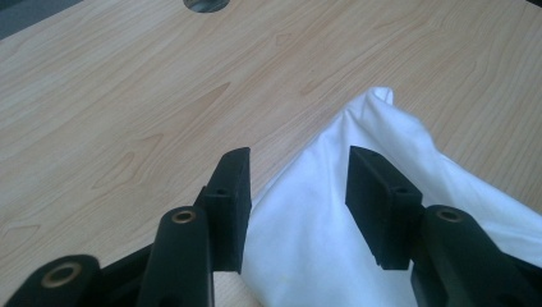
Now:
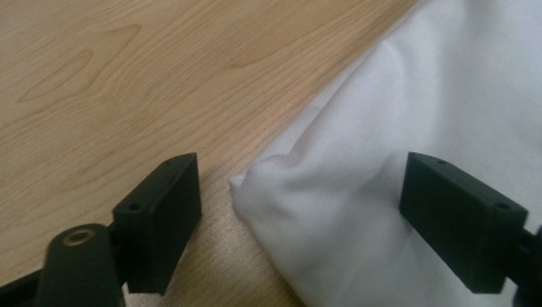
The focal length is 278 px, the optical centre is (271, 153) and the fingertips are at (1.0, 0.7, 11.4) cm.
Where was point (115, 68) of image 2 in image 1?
[149, 164]
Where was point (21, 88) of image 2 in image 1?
[93, 179]
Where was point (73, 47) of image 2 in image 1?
[122, 151]
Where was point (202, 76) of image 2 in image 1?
[201, 167]
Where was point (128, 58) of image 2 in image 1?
[156, 157]
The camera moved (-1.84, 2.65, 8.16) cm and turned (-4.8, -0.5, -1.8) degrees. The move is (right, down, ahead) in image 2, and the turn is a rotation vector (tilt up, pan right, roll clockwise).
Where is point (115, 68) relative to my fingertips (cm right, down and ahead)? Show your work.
Same point in image 1: (149, 164)
Lens distortion: small
With the camera's turn undone = (149, 164) rotated by (4.8, 0.5, 1.8) degrees = (152, 137)
Shift in y = 137 - 68 = 69 px
Pixels from centre = 137 - 153 = -16 px
Depth = (focal length * move down - pixels from centre * move ahead) / shift = (278 * 2.65 - (-16) * 8.16) / 69 = (736.7 - (-130.56)) / 69 = 867.26 / 69 = 12.6 cm
Right of the camera = (x - centre x) * depth / focal length = (115 - 271) * 12.6 / 278 = -7.1 cm
Down from the camera = (y - centre y) * depth / focal length = (68 - 153) * 12.6 / 278 = -3.9 cm
From the fingertips = (right, down, depth) - fingertips = (-7.1, -3.9, 12.6) - (1.0, 0.7, 11.4) = (-8.1, -4.6, 1.2) cm
If I closed now, would that point be between the fingertips? no
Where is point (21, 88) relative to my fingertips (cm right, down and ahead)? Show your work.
Same point in image 1: (93, 179)
Lens distortion: small
With the camera's turn undone = (93, 179) rotated by (4.8, 0.5, 1.8) degrees = (97, 150)
Shift in x = 97 - 21 = 76 px
Pixels from centre = 97 - 271 = -174 px
Depth = (focal length * move right - pixels from centre * move ahead) / shift = (278 * (-1.84) - (-174) * 8.16) / 76 = (-511.52 - (-1419.84)) / 76 = 908.32 / 76 = 12.0 cm
Right of the camera = (x - centre x) * depth / focal length = (21 - 271) * 12.0 / 278 = -10.8 cm
Down from the camera = (y - centre y) * depth / focal length = (88 - 153) * 12.0 / 278 = -2.8 cm
From the fingertips = (right, down, depth) - fingertips = (-10.8, -2.8, 12.0) - (1.0, 0.7, 11.4) = (-11.8, -3.5, 0.6) cm
If I closed now, would that point be between the fingertips? no
